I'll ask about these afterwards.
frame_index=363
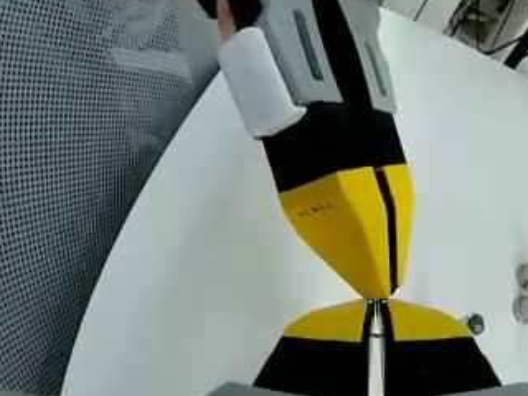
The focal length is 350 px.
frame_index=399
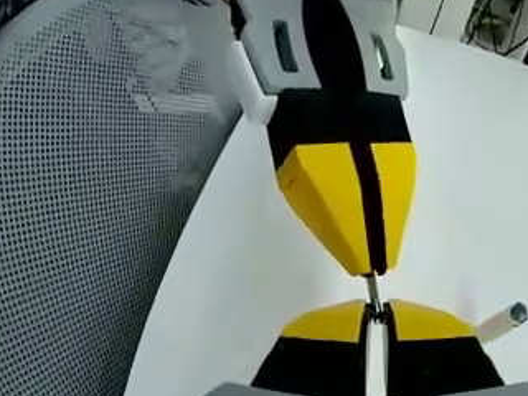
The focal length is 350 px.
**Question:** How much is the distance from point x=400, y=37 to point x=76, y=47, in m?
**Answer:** 0.423 metres

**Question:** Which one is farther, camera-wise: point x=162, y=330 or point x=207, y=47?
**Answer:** point x=207, y=47

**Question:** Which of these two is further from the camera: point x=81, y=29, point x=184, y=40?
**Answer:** point x=184, y=40

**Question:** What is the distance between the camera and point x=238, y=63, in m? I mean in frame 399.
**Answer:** 0.122 metres

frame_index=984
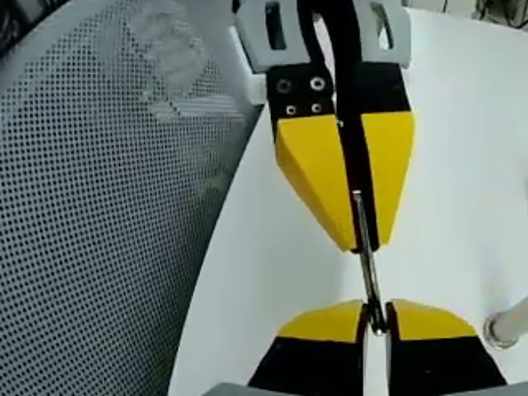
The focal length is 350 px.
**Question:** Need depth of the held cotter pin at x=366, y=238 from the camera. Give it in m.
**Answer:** 0.113 metres

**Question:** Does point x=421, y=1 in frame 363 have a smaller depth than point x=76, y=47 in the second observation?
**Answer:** no

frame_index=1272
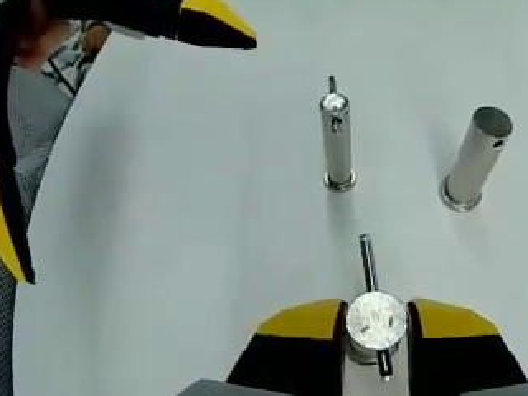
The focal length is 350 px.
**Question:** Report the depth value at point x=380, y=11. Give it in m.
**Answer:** 0.291 metres

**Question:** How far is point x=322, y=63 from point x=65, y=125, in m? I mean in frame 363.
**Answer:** 0.183 metres

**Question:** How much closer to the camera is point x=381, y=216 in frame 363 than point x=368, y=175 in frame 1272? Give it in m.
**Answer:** 0.094 metres

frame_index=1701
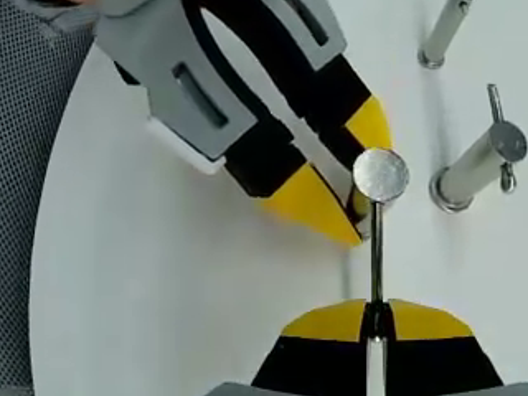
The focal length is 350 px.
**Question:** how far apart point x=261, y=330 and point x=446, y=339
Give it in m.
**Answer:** 0.099 metres

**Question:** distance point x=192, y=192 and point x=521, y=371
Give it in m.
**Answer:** 0.205 metres

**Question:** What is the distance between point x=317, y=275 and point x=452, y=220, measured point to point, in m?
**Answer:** 0.078 metres

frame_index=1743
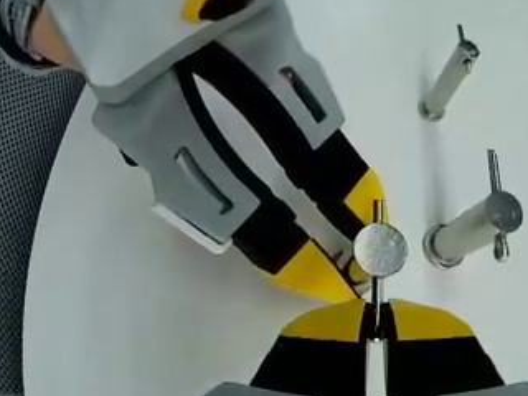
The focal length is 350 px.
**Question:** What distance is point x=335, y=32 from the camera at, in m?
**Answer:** 0.237 metres

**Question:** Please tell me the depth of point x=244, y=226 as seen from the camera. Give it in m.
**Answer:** 0.124 metres

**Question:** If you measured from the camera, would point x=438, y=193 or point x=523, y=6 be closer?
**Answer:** point x=438, y=193

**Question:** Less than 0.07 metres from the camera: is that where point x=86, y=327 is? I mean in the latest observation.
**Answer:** no

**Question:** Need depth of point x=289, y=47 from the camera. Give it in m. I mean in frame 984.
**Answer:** 0.122 metres

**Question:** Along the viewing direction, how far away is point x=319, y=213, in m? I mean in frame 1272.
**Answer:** 0.196 metres

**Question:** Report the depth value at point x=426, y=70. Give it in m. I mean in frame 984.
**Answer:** 0.341 metres

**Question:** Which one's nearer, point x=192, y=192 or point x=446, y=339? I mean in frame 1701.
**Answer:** point x=446, y=339

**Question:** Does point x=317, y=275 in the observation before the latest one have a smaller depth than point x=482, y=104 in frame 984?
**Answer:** yes

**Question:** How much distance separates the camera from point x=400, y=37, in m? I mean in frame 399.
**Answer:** 0.434 metres

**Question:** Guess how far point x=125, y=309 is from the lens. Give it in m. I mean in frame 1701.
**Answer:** 0.169 metres

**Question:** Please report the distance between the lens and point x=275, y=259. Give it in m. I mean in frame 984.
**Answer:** 0.237 metres

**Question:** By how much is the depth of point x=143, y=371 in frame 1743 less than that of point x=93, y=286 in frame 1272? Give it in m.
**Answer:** 0.040 metres

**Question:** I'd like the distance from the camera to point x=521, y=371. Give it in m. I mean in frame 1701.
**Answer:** 0.136 metres

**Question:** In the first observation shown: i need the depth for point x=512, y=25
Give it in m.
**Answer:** 1.475 metres

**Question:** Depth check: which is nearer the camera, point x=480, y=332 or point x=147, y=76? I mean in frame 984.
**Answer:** point x=480, y=332

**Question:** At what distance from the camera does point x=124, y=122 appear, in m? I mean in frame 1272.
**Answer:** 0.272 metres

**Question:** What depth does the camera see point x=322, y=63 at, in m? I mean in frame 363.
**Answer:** 0.105 metres

